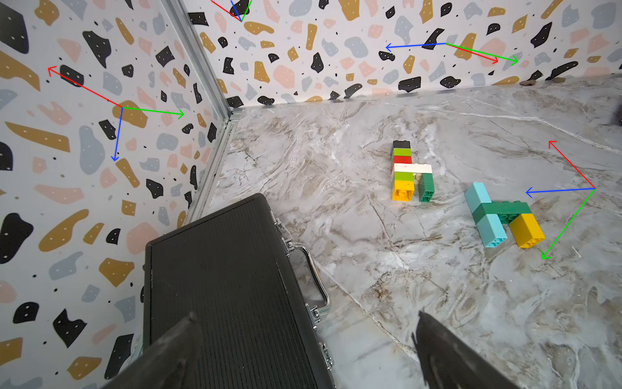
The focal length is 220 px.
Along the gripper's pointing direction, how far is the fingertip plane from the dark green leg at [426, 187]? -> Close to 27.8 cm.
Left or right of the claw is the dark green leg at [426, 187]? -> Right, no doubt.
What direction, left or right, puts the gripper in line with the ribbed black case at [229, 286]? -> That's left.
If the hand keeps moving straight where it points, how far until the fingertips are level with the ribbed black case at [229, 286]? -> Roughly 14.9 cm ahead of the tips.
